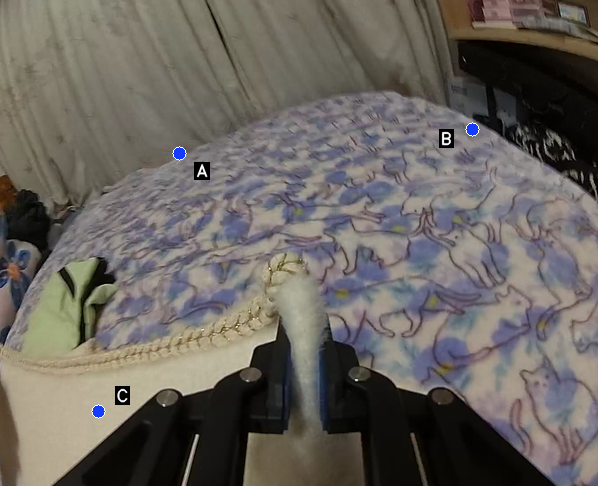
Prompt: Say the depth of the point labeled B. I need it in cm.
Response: Estimated at 46.4 centimetres.

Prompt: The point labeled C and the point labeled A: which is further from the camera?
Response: It would be the point labeled A.

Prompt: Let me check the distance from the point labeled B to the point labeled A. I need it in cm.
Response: Roughly 116.4 centimetres in a straight line.

